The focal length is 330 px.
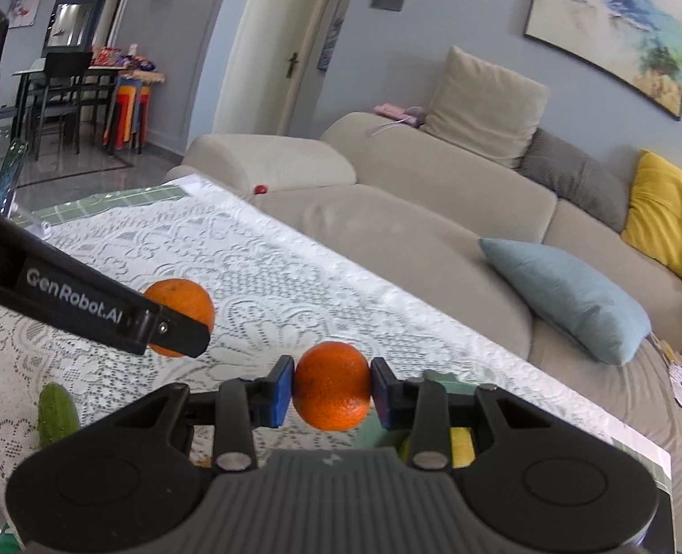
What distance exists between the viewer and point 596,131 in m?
0.97

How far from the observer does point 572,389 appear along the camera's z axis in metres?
0.46

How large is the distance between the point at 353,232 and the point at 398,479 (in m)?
0.68

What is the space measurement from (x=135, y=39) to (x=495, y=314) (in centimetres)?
360.6

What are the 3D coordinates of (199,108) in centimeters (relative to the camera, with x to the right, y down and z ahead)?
(-100.1, -121.0, 202.1)

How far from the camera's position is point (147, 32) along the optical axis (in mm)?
2035

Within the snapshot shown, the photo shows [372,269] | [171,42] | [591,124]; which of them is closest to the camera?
[372,269]

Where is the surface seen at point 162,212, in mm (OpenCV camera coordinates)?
(-325, -120, 543)

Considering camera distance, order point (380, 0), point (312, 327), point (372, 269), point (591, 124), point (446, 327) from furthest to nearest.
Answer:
1. point (380, 0)
2. point (591, 124)
3. point (372, 269)
4. point (446, 327)
5. point (312, 327)

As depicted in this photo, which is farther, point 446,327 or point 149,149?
point 149,149

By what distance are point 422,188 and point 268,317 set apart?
3.206 ft

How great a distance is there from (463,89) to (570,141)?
0.49 m

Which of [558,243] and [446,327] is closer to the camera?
[446,327]

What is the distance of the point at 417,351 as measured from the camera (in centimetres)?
41.3

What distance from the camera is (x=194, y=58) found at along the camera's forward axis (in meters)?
1.87

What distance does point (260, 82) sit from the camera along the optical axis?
7.883 feet

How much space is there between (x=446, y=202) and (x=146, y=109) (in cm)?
238.7

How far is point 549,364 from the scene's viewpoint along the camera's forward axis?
51.4 cm

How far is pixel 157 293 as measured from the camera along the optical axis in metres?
0.16

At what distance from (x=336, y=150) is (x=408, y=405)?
4.466 ft

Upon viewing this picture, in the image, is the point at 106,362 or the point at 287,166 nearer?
the point at 106,362

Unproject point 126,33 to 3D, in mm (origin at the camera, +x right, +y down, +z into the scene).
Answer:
(-2178, -2536, 2203)

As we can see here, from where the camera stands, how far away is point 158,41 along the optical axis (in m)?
1.99
